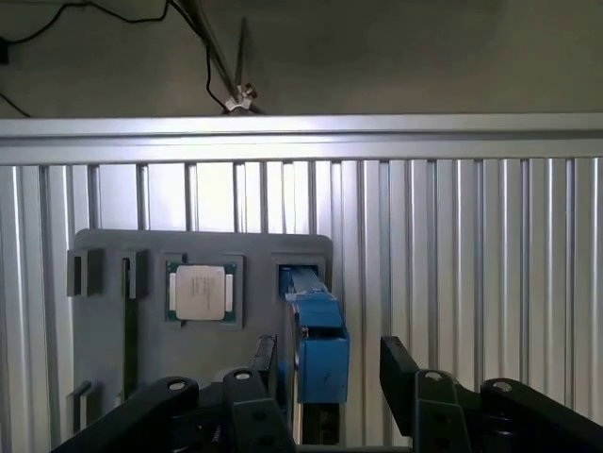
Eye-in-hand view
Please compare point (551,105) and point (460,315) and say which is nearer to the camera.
Point (460,315)

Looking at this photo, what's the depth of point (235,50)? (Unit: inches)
42.9 inches

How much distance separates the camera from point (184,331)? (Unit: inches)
11.7 inches

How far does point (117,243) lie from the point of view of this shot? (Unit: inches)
11.5 inches

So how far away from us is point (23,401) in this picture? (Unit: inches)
11.8 inches

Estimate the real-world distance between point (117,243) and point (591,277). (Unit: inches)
15.6 inches

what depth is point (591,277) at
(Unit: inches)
12.4 inches

